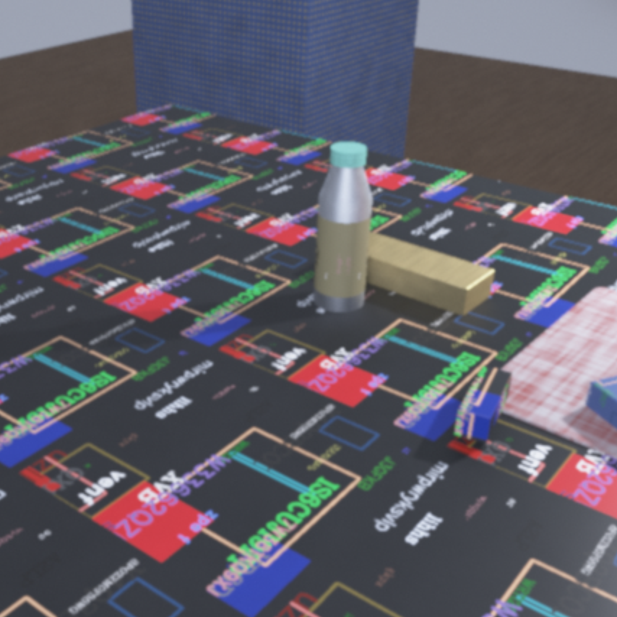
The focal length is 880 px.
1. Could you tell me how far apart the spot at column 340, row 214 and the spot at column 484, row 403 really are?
around 21.7 centimeters
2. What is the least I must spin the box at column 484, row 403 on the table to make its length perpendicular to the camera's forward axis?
around 66°
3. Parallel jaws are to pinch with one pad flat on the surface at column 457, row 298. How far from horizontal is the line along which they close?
around 1°
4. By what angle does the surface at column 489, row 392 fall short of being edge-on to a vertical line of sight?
around 90°
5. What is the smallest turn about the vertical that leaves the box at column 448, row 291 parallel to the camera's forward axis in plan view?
around 54°
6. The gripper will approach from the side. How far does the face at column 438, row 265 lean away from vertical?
around 90°
